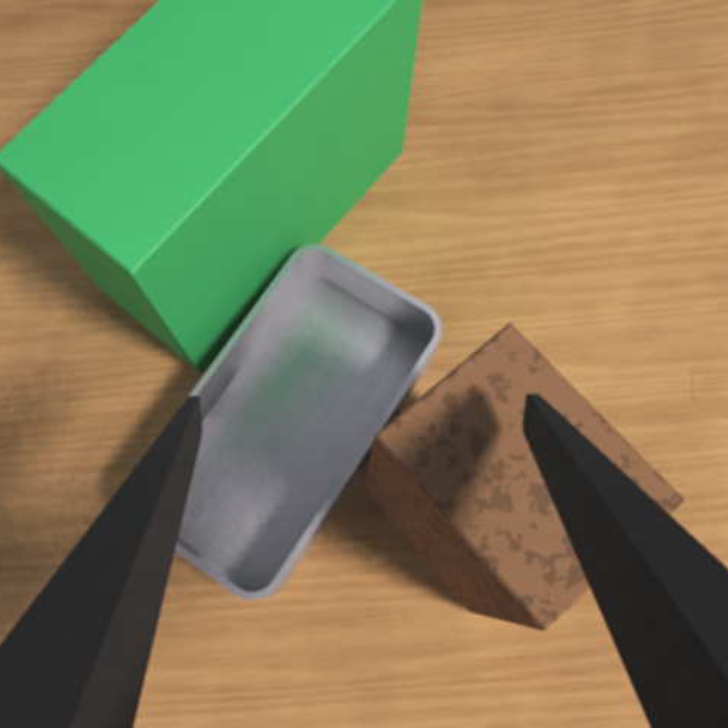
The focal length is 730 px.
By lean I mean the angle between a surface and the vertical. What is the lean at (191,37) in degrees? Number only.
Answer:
90
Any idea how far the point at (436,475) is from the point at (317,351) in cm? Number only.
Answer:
13
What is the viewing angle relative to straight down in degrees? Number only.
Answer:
17
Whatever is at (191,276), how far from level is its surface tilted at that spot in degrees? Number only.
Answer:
90
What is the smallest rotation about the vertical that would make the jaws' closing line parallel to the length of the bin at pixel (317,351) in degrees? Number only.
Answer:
56
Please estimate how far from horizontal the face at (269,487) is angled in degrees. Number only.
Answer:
0
